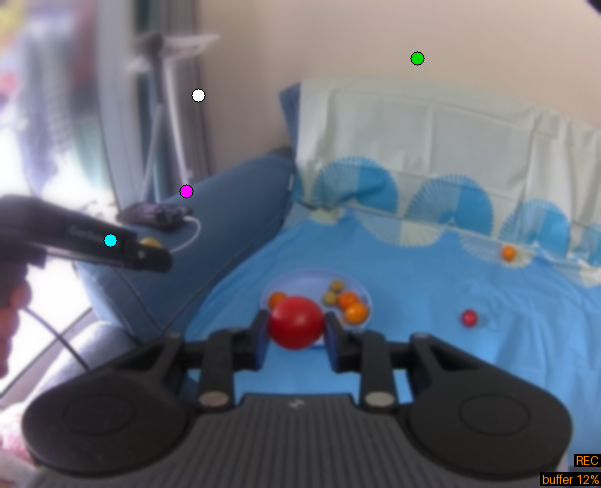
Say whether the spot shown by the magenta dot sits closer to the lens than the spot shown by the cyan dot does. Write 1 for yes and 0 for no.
0
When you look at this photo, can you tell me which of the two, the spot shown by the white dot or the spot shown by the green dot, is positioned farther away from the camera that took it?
spot shown by the white dot
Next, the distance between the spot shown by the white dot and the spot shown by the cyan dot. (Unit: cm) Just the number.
109.4
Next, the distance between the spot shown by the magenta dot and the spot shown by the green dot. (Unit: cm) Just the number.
76.8
